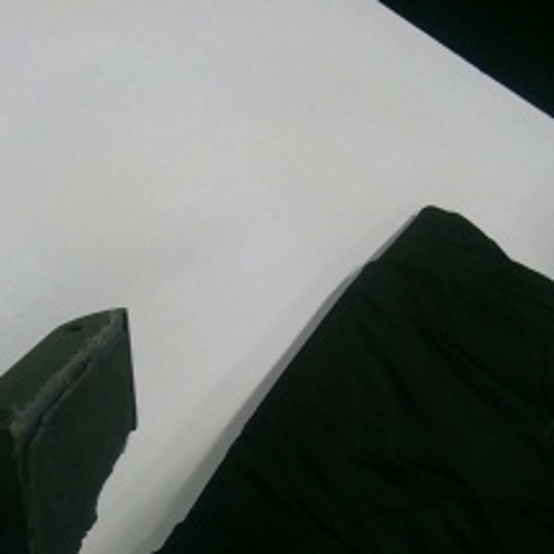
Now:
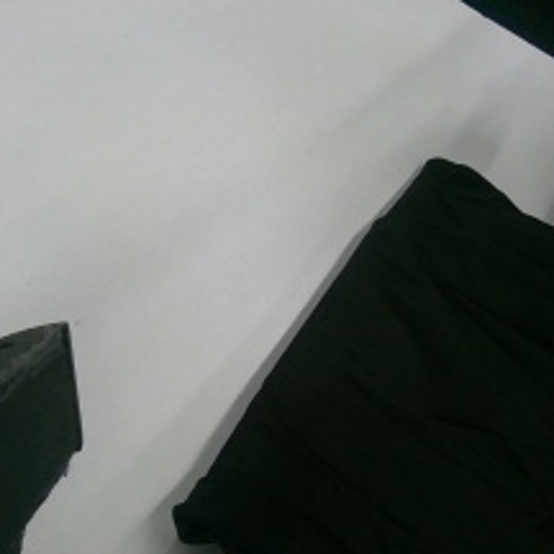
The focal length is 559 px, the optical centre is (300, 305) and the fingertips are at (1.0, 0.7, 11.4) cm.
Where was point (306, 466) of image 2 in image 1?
[284, 512]
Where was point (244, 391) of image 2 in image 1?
[224, 433]
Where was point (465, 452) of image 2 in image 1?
[440, 501]
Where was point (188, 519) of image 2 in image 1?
out of view
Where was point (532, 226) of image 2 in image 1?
[516, 272]
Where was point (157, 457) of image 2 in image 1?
[135, 500]
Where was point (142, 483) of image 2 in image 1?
[120, 527]
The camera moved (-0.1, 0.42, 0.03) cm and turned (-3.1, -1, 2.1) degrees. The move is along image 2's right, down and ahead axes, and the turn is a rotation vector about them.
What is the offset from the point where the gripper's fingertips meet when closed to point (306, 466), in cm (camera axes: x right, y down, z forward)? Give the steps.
Same point in image 1: (284, 512)
Lens distortion: small, but the shift is too small to rely on once the turn is undone
Depth by eye: about 16.2 cm
Right of the camera = (x - centre x) * depth / focal length = (306 - 300) * 16.2 / 559 = 0.2 cm
Down from the camera = (y - centre y) * depth / focal length = (466 - 305) * 16.2 / 559 = 4.7 cm
Offset = (right, down, depth) - fingertips = (0.2, 4.7, 16.2) - (1.0, 0.7, 11.4) = (-0.8, 4.0, 4.8) cm
Would the fingertips close on that exact spot? no
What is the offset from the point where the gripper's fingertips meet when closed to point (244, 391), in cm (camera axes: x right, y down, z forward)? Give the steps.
Same point in image 1: (224, 433)
Lens distortion: small
Without the rotation = (224, 433) rotated by (3.1, 1, -2.1) degrees = (239, 404)
Parallax in y = 404 - 391 = 13 px
Pixels from centre = 404 - 305 = 99 px
Depth = (focal length * move down - pixels from centre * move ahead) / parallax = (559 * 0.42 - 99 * 0.03) / 13 = (234.78 - 2.97) / 13 = 231.81 / 13 = 17.8 cm
Right of the camera = (x - centre x) * depth / focal length = (244 - 300) * 17.8 / 559 = -1.8 cm
Down from the camera = (y - centre y) * depth / focal length = (391 - 305) * 17.8 / 559 = 2.7 cm
Offset = (right, down, depth) - fingertips = (-1.8, 2.7, 17.8) - (1.0, 0.7, 11.4) = (-2.8, 2.0, 6.4) cm
Would the fingertips close on that exact spot? no
